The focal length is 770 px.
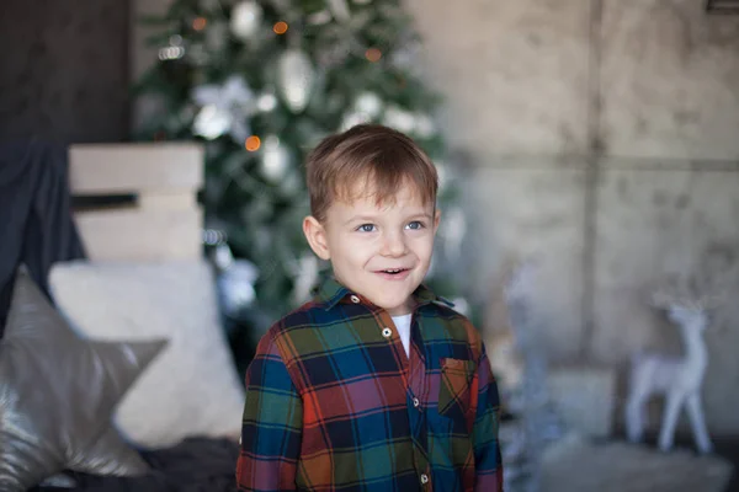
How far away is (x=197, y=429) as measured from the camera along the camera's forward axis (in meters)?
1.96

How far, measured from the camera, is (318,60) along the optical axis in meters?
2.77

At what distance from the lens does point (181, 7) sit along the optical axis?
279cm

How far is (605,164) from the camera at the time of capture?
3557mm

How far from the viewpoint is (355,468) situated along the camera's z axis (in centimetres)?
117

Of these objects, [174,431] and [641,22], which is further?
[641,22]

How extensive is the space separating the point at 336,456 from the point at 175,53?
2109mm

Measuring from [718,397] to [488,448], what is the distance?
106 inches

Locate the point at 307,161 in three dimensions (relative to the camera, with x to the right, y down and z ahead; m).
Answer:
(-0.11, -0.14, 1.31)

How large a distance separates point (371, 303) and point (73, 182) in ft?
4.25

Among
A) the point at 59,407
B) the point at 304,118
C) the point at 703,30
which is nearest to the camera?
the point at 59,407

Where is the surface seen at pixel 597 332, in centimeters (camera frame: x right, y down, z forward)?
(108, 41, 363)

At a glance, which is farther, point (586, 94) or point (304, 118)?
point (586, 94)

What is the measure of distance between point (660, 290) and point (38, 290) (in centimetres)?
274

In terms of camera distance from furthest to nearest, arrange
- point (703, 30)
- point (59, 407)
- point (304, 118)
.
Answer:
point (703, 30) > point (304, 118) > point (59, 407)

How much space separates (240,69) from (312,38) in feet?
0.95

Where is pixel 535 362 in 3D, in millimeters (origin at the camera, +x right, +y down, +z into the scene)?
(704, 495, 3277)

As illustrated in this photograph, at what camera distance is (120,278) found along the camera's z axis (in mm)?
2031

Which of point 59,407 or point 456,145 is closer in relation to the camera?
point 59,407

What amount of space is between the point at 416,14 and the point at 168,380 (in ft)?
7.43

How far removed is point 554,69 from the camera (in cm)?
355

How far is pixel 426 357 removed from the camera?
124cm

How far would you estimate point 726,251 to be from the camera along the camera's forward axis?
3.56 metres
